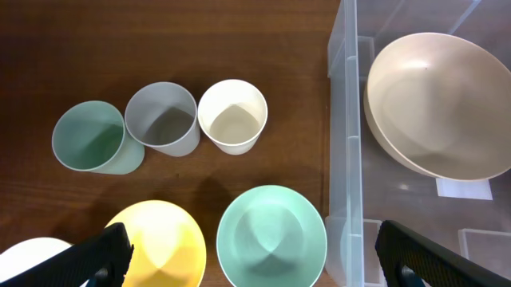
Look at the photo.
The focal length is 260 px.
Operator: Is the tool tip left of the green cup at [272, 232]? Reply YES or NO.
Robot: YES
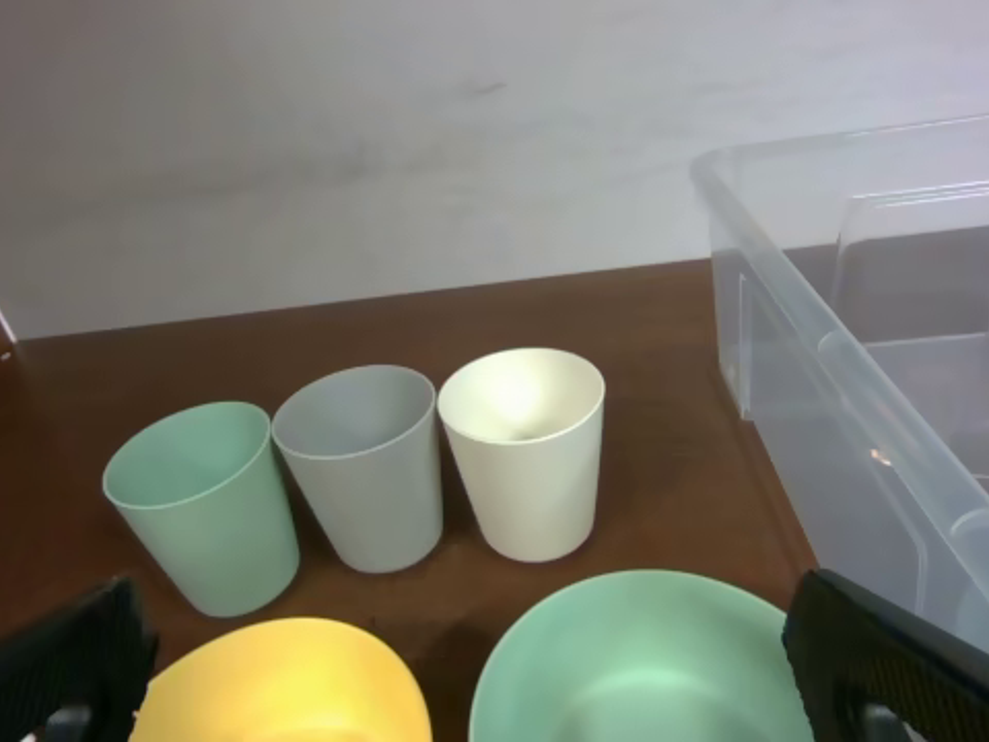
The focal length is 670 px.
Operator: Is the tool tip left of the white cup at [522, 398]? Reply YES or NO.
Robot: YES
